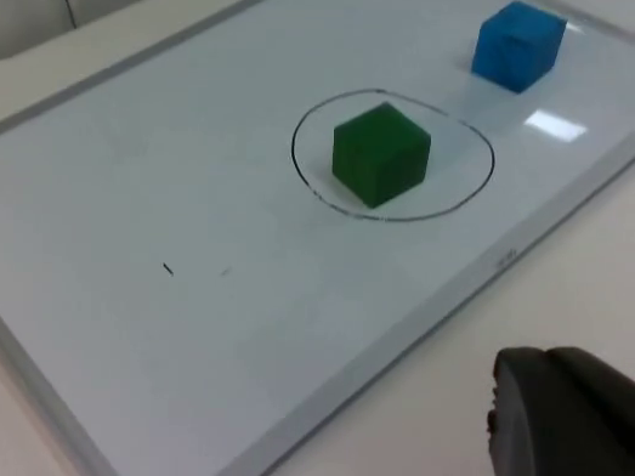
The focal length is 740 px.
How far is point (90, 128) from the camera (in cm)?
64.1
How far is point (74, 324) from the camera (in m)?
0.495
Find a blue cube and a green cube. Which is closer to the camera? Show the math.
Blue cube: at (516, 44), depth ≈ 60.4 cm
Green cube: at (380, 153), depth ≈ 51.6 cm
Compare the depths: 51.6 < 60.4
Answer: green cube
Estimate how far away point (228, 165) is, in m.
0.593
